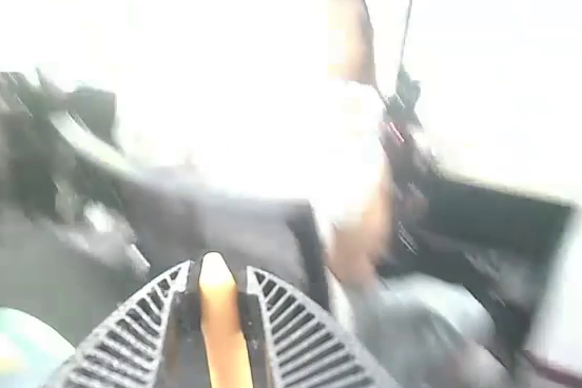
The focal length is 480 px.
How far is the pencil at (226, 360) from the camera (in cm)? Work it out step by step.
Actual span ≈ 1.2 cm
Edge pixels: (208, 364), (248, 357)
Span in the image = √((248 − 208)² + (364 − 357)²) = 41 px
Depth = focal length × actual span / span in the image = 480 × 1.2 / 41 = 14.0 cm
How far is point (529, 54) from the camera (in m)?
1.132
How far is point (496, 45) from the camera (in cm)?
117.6
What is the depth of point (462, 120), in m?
1.267
